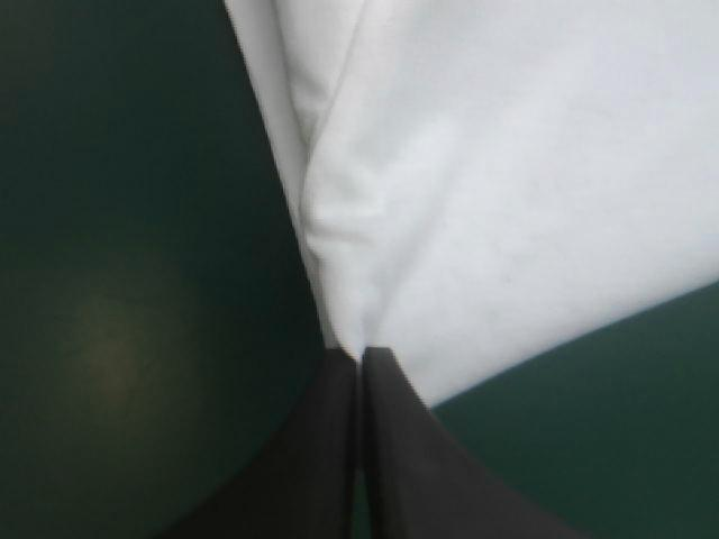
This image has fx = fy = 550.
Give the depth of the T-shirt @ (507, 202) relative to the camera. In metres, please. 0.172 m
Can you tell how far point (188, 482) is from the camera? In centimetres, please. 17.9 cm
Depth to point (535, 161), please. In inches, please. 6.9 in
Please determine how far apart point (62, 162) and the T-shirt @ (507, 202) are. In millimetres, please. 139 mm
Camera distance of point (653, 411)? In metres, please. 0.182 m
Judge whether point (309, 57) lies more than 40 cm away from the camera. No
